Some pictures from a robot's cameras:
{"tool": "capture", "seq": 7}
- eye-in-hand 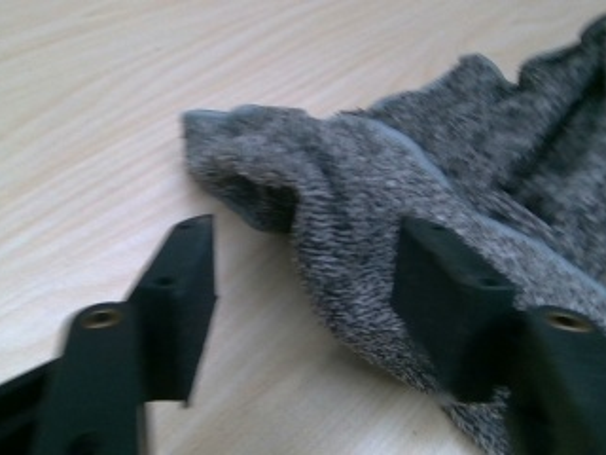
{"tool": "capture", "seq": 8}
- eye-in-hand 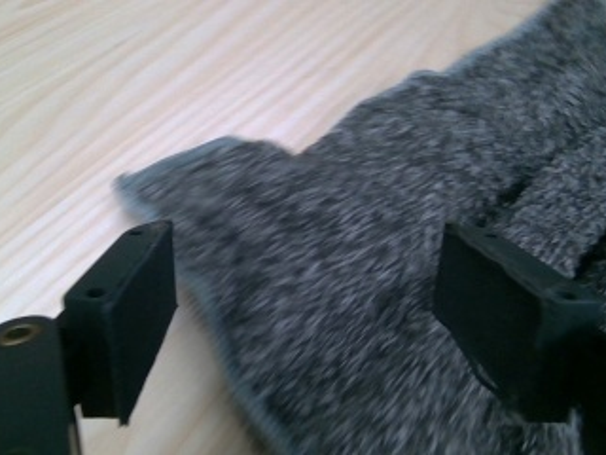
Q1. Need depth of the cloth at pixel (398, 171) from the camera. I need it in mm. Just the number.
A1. 170

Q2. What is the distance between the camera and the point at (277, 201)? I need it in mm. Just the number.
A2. 151

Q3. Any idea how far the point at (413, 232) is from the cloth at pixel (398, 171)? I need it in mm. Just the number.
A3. 29

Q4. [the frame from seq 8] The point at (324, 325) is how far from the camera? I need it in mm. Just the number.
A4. 126

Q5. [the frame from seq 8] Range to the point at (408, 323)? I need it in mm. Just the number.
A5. 131

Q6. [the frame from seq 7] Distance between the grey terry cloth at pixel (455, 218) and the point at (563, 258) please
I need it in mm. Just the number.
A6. 50

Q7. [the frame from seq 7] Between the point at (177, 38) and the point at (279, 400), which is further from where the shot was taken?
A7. point at (177, 38)

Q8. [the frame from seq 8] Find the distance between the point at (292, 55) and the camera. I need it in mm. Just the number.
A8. 206

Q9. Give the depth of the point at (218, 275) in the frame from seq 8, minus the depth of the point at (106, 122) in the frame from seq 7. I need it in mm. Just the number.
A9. -77

